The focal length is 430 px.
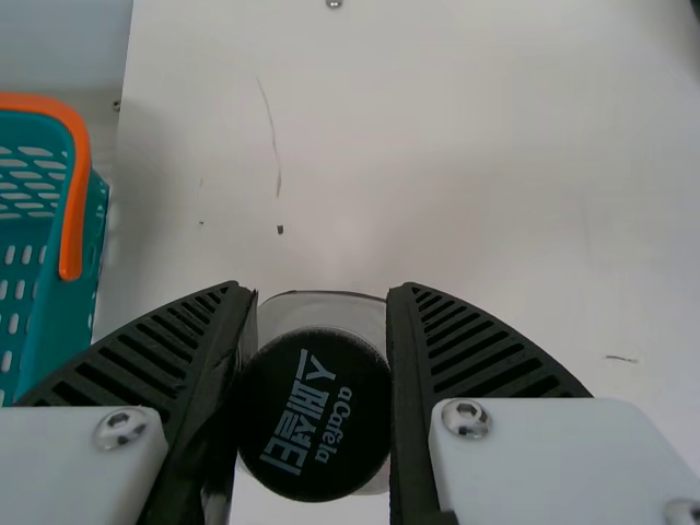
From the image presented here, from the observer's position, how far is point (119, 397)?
0.081 metres

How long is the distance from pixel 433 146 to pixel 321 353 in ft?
0.880

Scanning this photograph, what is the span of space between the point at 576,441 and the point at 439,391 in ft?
0.083

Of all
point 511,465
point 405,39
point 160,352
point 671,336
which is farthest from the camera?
point 405,39

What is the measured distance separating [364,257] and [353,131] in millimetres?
102

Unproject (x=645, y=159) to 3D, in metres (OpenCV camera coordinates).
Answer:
(0.235, -0.077, 0.336)

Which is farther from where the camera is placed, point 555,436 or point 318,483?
point 318,483

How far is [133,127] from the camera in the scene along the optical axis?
1.085ft

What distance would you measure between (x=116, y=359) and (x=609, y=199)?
351 mm

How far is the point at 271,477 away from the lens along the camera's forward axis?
9.4cm

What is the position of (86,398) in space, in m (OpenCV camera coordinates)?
(-0.048, 0.026, 0.077)

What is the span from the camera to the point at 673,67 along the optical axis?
358 mm

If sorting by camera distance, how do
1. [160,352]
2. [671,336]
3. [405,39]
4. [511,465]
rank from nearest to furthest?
[511,465]
[160,352]
[671,336]
[405,39]

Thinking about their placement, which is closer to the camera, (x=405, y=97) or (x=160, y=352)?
(x=160, y=352)

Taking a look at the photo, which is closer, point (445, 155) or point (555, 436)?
point (555, 436)

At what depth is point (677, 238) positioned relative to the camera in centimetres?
32.0

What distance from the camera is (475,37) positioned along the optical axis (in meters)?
0.359

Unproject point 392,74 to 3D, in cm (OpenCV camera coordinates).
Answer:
(3.4, -14.8, 34.8)

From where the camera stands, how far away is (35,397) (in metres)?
0.075

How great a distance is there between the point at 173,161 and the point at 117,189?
46 millimetres

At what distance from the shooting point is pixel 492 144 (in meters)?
0.335

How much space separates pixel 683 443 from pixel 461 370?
0.988 ft

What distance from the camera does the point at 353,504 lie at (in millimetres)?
270
